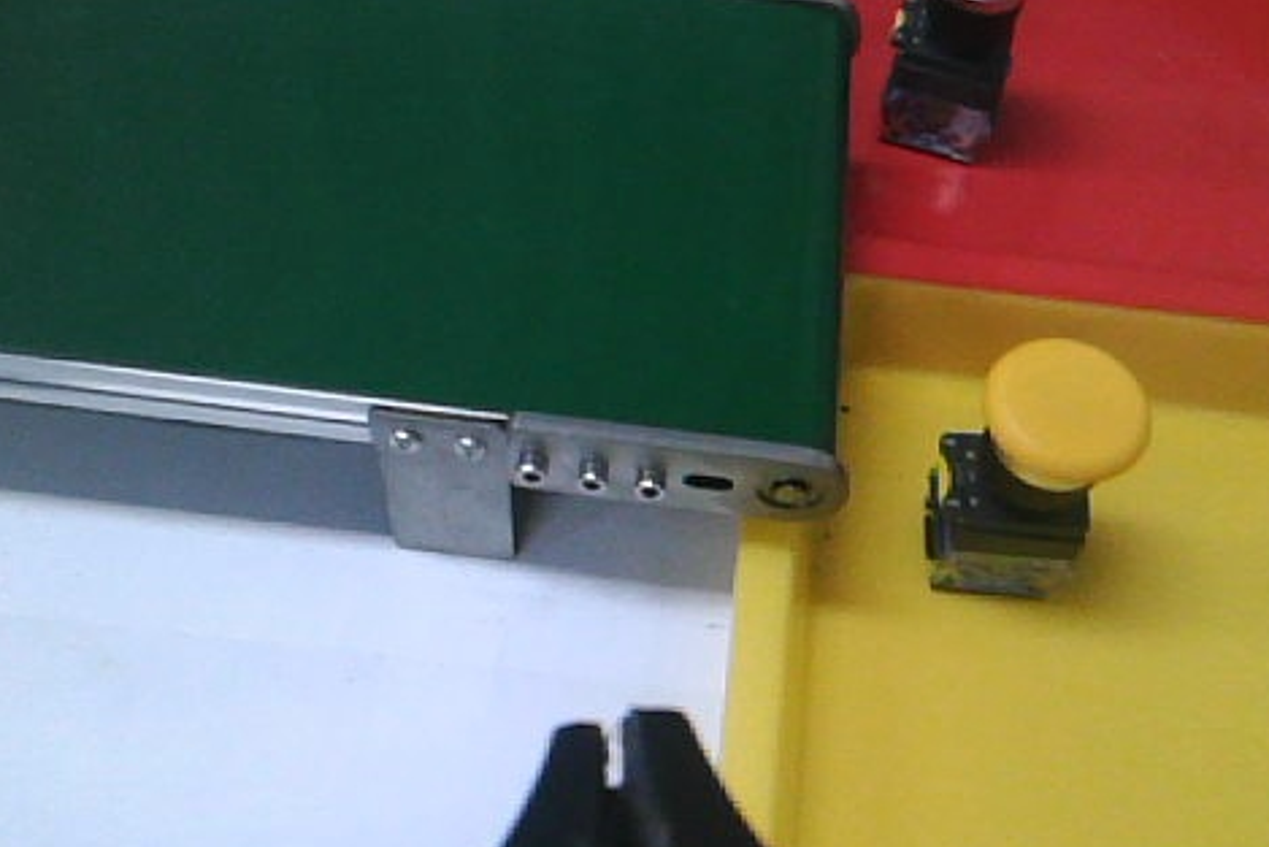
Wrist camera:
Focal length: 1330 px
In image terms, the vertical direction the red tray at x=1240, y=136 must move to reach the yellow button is down.
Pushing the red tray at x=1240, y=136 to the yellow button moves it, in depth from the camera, closer
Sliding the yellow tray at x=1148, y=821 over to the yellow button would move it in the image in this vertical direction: up.
